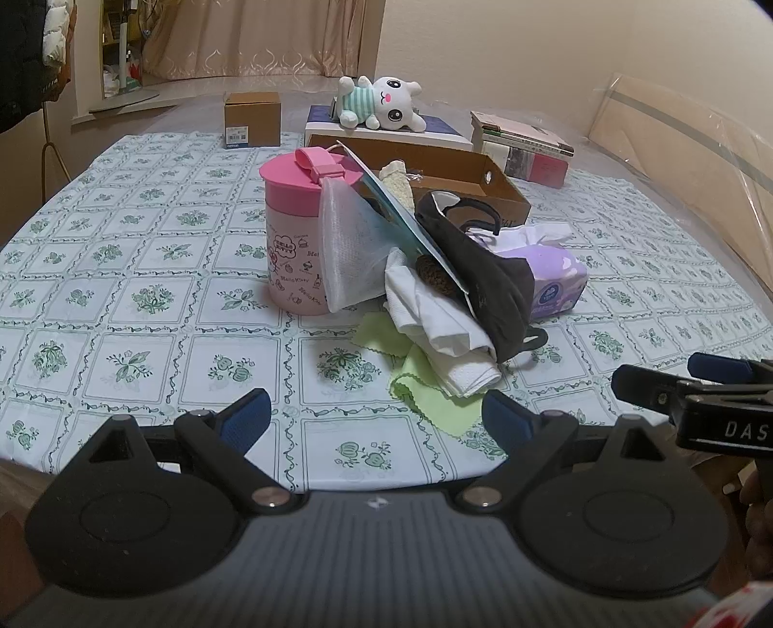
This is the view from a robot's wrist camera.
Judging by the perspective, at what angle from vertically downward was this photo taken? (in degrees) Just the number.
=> 47
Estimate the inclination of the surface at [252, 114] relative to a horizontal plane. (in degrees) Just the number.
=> 87
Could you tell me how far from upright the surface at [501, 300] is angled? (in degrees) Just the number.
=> 8
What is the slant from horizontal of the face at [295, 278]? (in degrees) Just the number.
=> 87
